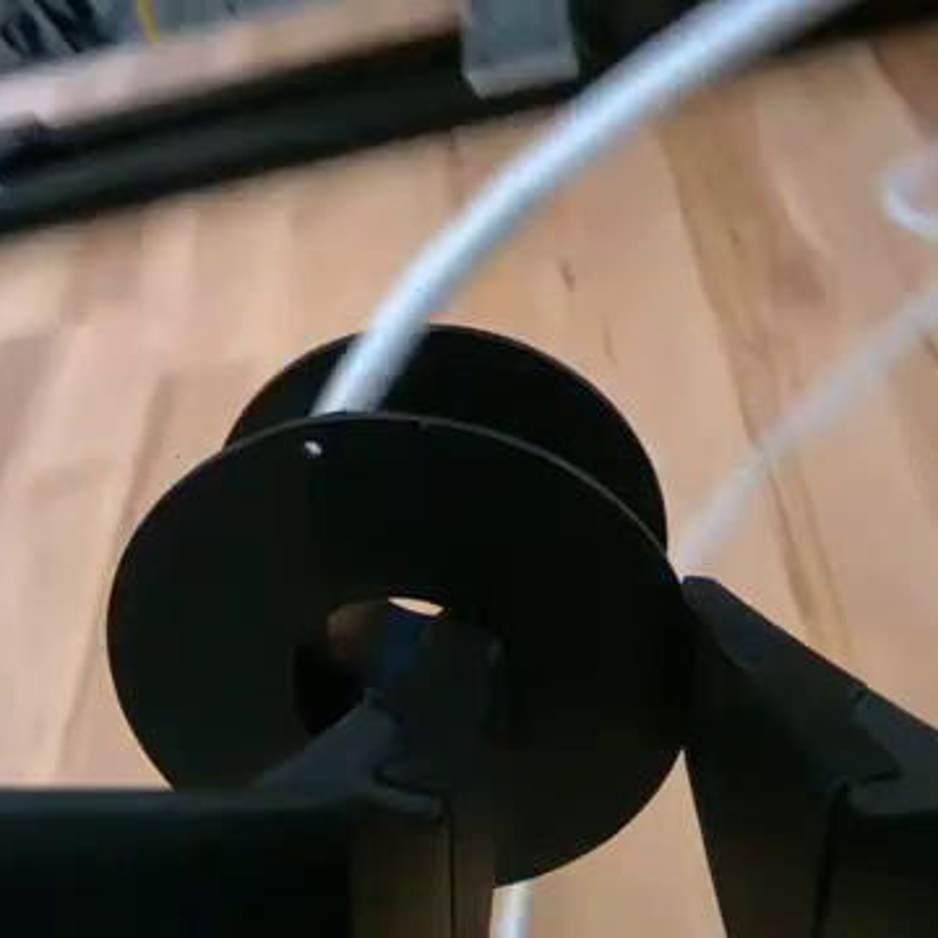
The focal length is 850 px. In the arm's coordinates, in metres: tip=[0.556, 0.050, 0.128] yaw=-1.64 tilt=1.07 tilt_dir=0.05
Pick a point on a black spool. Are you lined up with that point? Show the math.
Black spool: at (397, 626)
Going straight down, the gripper lands at: (597, 624)
Error right in the image ≈ -0.023 m
Error up in the image ≈ -0.004 m
Image right, in the arm's axes = (cos(yaw), sin(yaw)) = (cos(-1.64), sin(-1.64)) = (-0.069, -0.998)
Image up, in the arm's axes = (-sin(yaw), cos(yaw)) = (0.998, -0.069)
Move = error right × image right + error up × image up = -0.023 × (-0.069, -0.998) + (-0.004) × (0.998, -0.069) = (-0.002, 0.023) m
Goal = tip + move = (0.556, 0.050) + (-0.002, 0.023) = (0.554, 0.073) m
Distance to move = √((-0.002)² + 0.023²) = 0.023 m
Lined up (within 0.02 m)? 0.023 ≥ 0.02, so no
